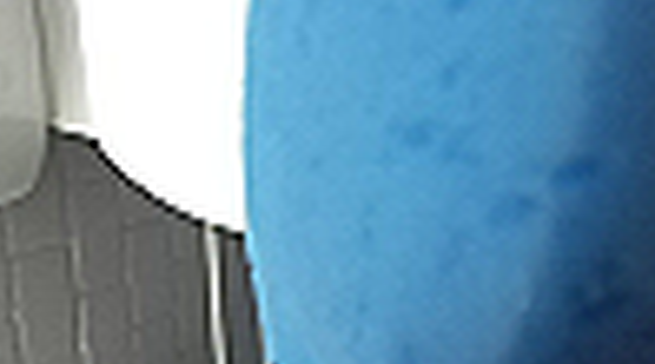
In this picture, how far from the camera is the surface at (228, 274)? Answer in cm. 105.0
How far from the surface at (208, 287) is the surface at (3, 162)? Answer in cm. 49.6
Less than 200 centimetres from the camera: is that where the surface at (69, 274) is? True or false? True.
